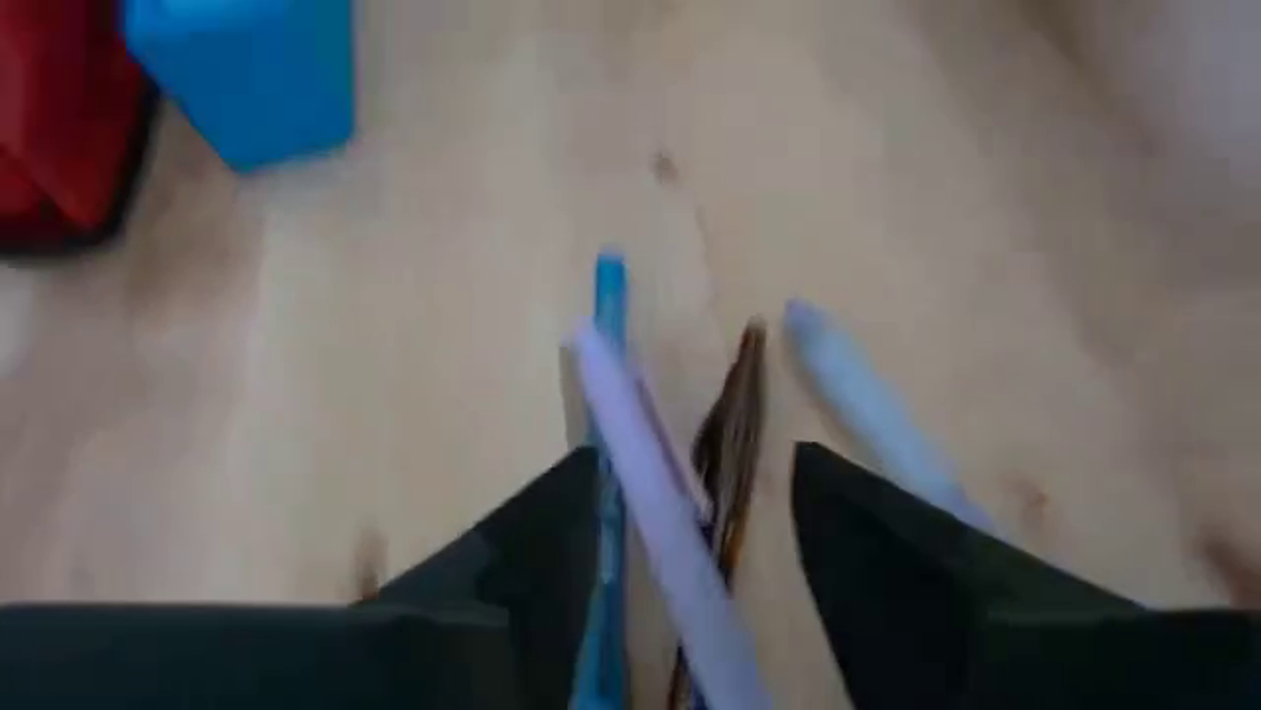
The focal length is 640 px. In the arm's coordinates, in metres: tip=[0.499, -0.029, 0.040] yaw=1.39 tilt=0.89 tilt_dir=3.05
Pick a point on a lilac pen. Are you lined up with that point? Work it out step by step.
Lilac pen: pixel (661, 515)
Where the gripper would land if it went straight down: (701, 519)
Gap right in the image: about -0.008 m
Gap up in the image: about 0.001 m
Image right, in the arm's axes = (cos(yaw), sin(yaw)) = (cos(1.39), sin(1.39)) = (0.180, 0.984)
Image up, in the arm's axes = (-sin(yaw), cos(yaw)) = (-0.984, 0.180)
Move = gap right * image right + gap up * image up = -0.008 * (0.180, 0.984) + 0.001 * (-0.984, 0.180) = (-0.002, -0.008) m
New position = tip + move = (0.499, -0.029) + (-0.002, -0.008) = (0.497, -0.037) m
Length of the move = sqrt((-0.002)^2 + (-0.008)^2) = 0.008 m
Lined up (within 0.02 m)? 0.008 < 0.02, so yes
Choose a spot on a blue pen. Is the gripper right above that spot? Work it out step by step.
Blue pen: pixel (605, 314)
Where the gripper would land if it went straight down: (701, 519)
Gap right in the image: about -0.023 m
Gap up in the image: about 0.059 m
Image right, in the arm's axes = (cos(yaw), sin(yaw)) = (cos(1.39), sin(1.39)) = (0.180, 0.984)
Image up, in the arm's axes = (-sin(yaw), cos(yaw)) = (-0.984, 0.180)
Move = gap right * image right + gap up * image up = -0.023 * (0.180, 0.984) + 0.059 * (-0.984, 0.180) = (-0.062, -0.012) m
New position = tip + move = (0.499, -0.029) + (-0.062, -0.012) = (0.437, -0.041) m
Length of the move = sqrt((-0.062)^2 + (-0.012)^2) = 0.063 m
Lined up (within 0.02 m)? 0.063 >= 0.02, so no
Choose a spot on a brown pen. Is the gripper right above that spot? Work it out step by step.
Brown pen: pixel (733, 426)
Where the gripper would land if it went straight down: (701, 519)
Gap right in the image: about 0.009 m
Gap up in the image: about 0.025 m
Image right, in the arm's axes = (cos(yaw), sin(yaw)) = (cos(1.39), sin(1.39)) = (0.180, 0.984)
Image up, in the arm's axes = (-sin(yaw), cos(yaw)) = (-0.984, 0.180)
Move = gap right * image right + gap up * image up = 0.009 * (0.180, 0.984) + 0.025 * (-0.984, 0.180) = (-0.023, 0.013) m
New position = tip + move = (0.499, -0.029) + (-0.023, 0.013) = (0.476, -0.016) m
Length of the move = sqrt((-0.023)^2 + 0.013^2) = 0.026 m
Lined up (within 0.02 m)? 0.026 >= 0.02, so no
